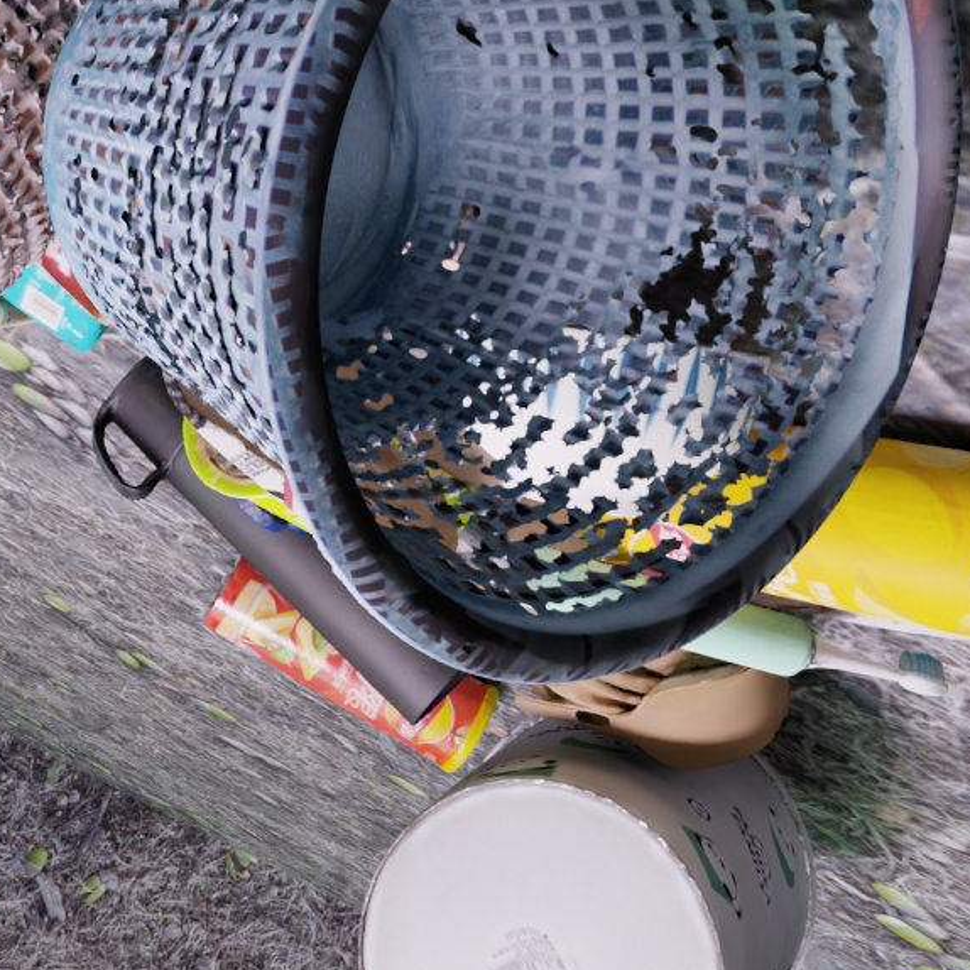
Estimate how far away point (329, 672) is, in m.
1.09
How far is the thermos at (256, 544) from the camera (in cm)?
84.0
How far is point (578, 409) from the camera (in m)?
0.54
